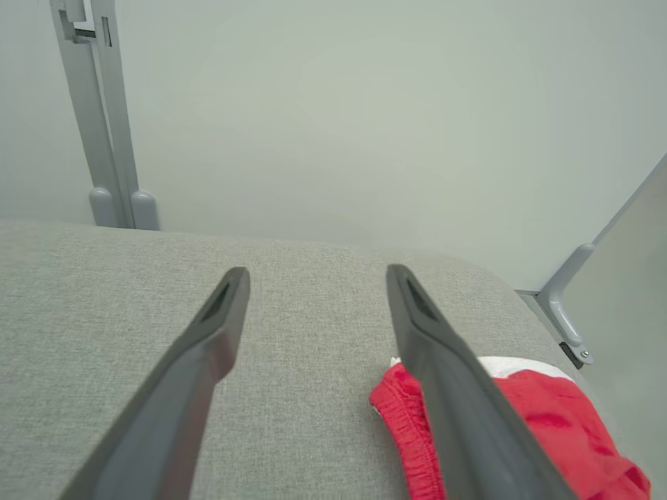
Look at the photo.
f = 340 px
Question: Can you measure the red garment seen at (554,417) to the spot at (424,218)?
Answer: Estimated: 529 millimetres.

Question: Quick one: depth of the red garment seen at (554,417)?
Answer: About 222 millimetres from the camera.

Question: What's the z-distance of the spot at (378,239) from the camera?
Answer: 740 millimetres or so.

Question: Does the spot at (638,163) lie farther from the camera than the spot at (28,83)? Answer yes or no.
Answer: Yes

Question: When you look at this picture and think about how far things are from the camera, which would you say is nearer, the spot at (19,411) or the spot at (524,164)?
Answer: Looks like the spot at (19,411).

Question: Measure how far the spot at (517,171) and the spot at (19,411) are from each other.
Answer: roughly 772 millimetres

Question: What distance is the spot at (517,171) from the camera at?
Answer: Looks like 680 millimetres.

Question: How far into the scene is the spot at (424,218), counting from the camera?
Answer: Maybe 721 millimetres.

